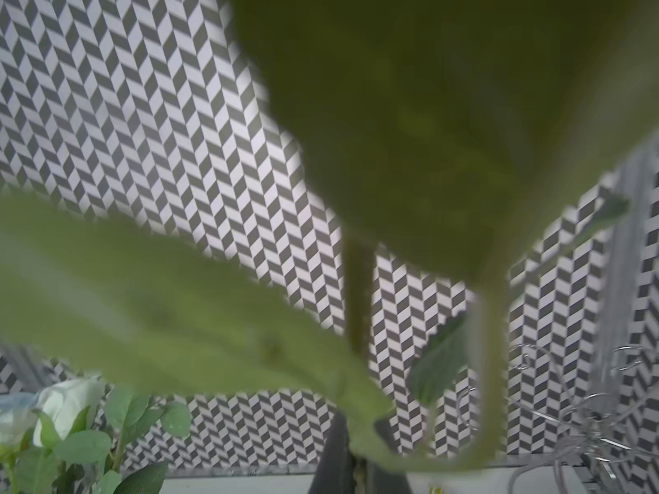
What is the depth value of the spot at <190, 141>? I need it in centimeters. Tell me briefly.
From where the picture was taken, the spot at <190, 141> is about 43.1 cm away.
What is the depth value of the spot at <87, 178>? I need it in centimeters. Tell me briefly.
From where the picture was taken, the spot at <87, 178> is about 45.5 cm away.
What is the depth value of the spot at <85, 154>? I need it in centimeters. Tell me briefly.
From where the picture was taken, the spot at <85, 154> is about 44.2 cm away.
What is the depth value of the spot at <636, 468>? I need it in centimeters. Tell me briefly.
From where the picture was taken, the spot at <636, 468> is about 46.6 cm away.
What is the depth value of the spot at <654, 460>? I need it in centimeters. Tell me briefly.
From where the picture was taken, the spot at <654, 460> is about 44.4 cm away.
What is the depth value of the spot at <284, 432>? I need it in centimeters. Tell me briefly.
From where the picture was taken, the spot at <284, 432> is about 59.4 cm away.
